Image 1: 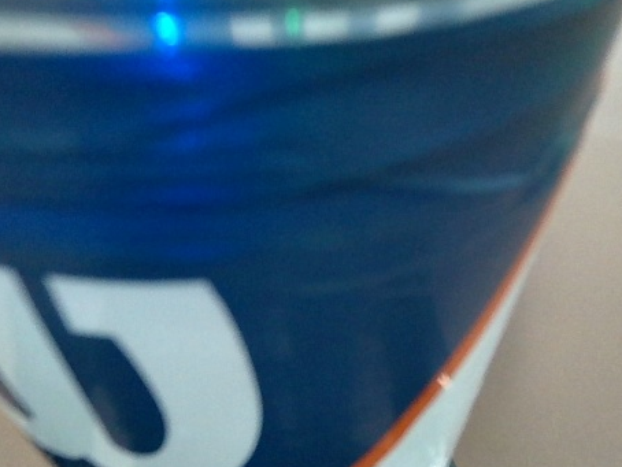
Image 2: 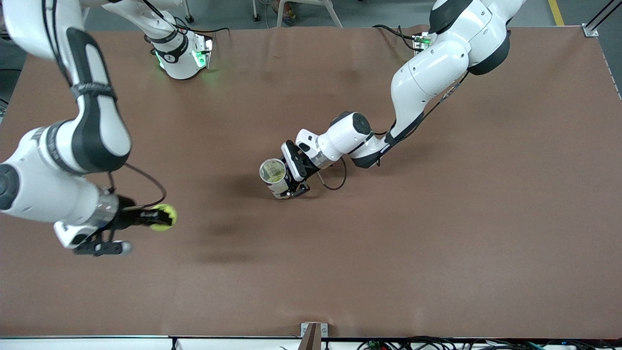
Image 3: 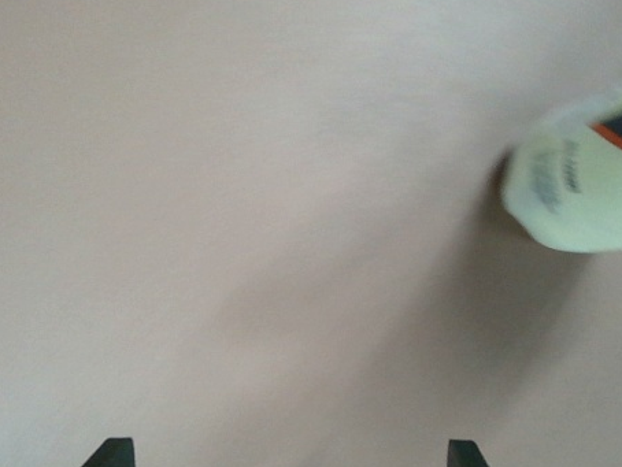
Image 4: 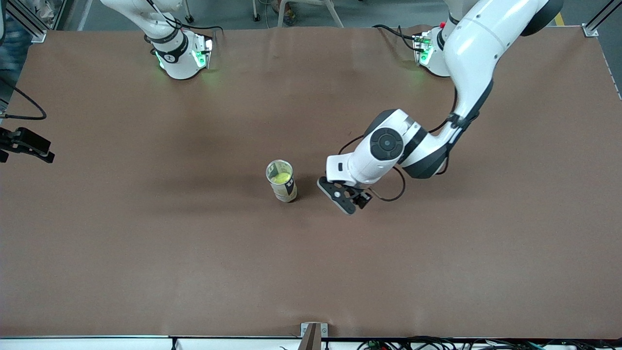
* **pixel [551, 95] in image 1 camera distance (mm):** 317
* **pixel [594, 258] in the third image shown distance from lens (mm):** 294
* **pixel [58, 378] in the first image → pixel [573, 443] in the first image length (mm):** 206
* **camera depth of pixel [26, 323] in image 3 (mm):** 259
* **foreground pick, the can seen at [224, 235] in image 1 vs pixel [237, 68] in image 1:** can seen at [224, 235] in image 1
